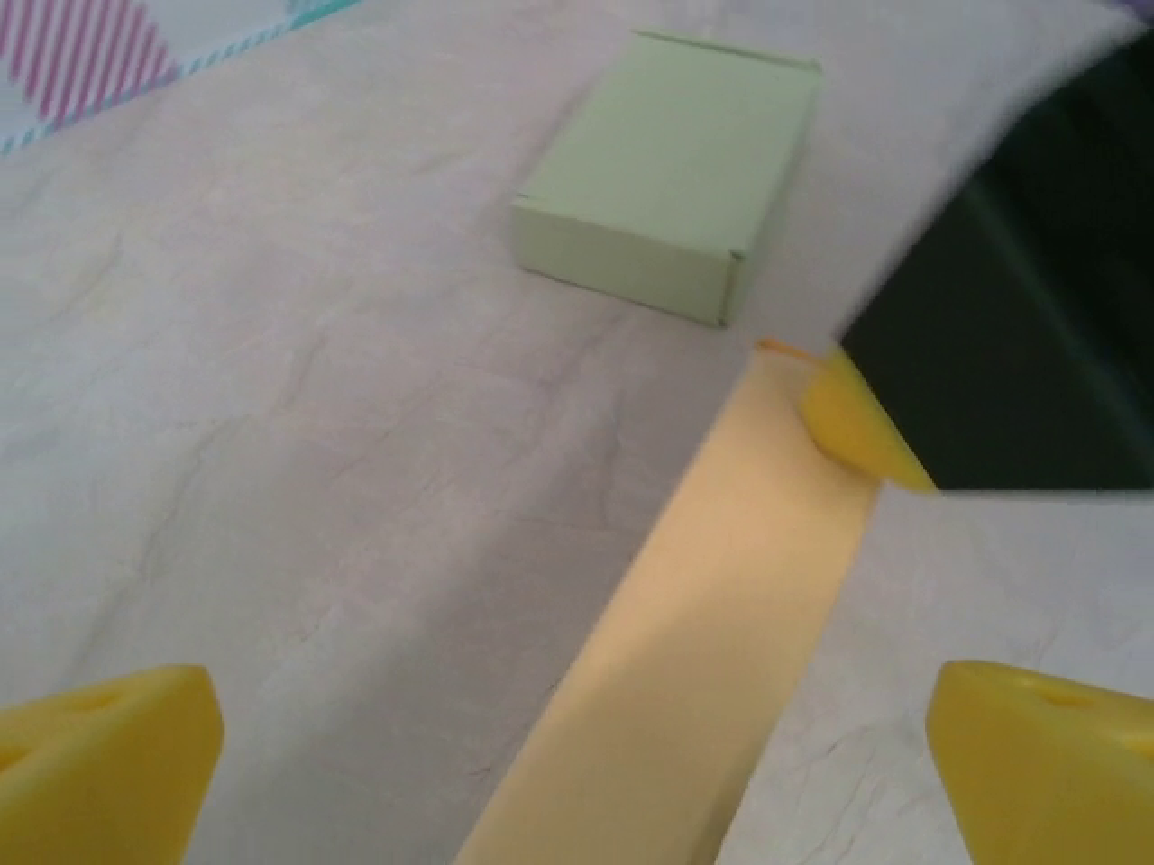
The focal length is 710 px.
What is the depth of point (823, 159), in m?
0.38
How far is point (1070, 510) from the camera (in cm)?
26.5
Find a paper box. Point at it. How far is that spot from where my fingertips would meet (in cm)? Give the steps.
Where the fingertips would meet: pixel (572, 702), depth: about 9.3 cm
Paper box: pixel (713, 633), depth: about 14.3 cm
Ahead = object depth - fingertip depth = 14.3 - 9.3 = 5.0 cm
Right of the fingertips: about 2.9 cm
Down from the fingertips: about 0.5 cm
Total distance = sqrt(ahead^2 + right^2 + down^2) = sqrt(5.0^2 + 2.9^2 + 0.5^2) = 5.8 cm
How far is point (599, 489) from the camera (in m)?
0.28
